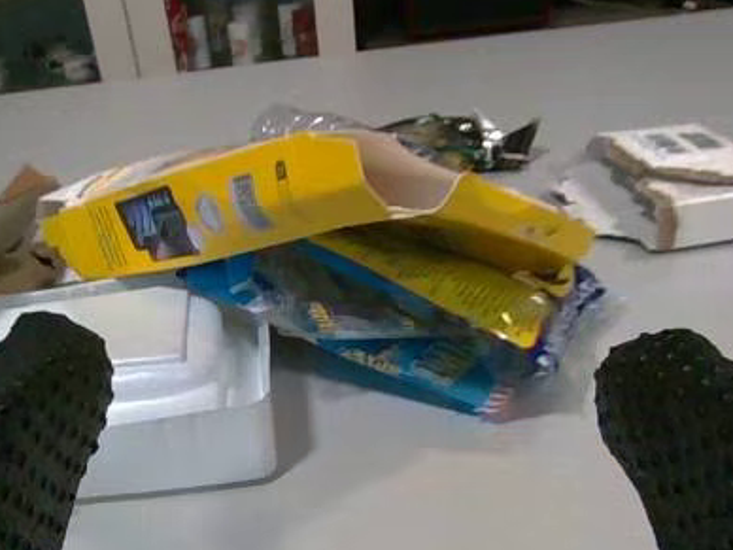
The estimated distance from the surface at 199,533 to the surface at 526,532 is nine centimetres.
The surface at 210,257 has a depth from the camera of twenty-six centimetres.
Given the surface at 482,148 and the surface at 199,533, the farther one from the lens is the surface at 482,148.
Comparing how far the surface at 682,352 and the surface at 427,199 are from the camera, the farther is the surface at 427,199.
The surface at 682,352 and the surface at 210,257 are nineteen centimetres apart.
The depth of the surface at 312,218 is twenty-one centimetres.
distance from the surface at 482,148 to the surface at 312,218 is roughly twenty-five centimetres
